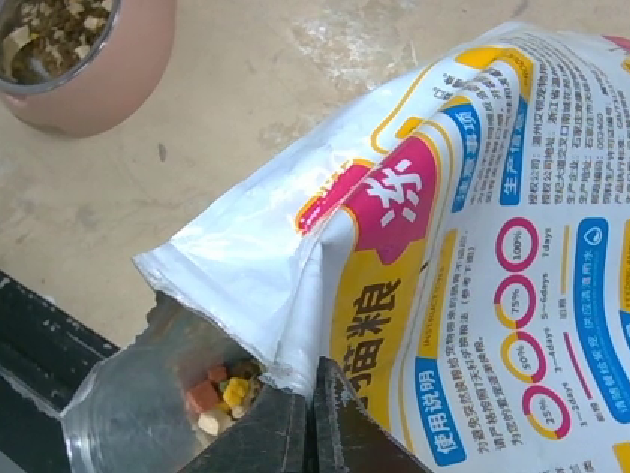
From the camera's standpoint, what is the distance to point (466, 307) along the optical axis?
7.84 inches

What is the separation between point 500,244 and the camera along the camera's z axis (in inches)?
8.07

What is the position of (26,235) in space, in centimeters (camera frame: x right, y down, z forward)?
(-22.9, 0.0, 51.6)

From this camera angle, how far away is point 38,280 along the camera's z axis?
0.503m

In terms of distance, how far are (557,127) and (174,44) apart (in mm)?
371

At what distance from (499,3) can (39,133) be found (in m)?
0.365

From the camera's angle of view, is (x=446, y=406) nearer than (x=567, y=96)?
Yes

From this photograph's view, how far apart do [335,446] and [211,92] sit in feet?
1.430

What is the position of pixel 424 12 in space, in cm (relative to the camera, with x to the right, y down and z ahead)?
(7.5, -15.3, 46.0)

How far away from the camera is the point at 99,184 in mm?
506

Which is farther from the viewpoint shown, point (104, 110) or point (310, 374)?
point (104, 110)

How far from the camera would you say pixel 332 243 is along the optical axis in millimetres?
147

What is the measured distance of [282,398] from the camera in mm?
111

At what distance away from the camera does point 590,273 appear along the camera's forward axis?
22.2 centimetres

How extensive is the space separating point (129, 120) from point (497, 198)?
1.234 ft

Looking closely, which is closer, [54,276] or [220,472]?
[220,472]

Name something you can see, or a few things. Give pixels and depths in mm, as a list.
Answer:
- bag [569, 225]: 218 mm

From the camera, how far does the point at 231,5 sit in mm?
509
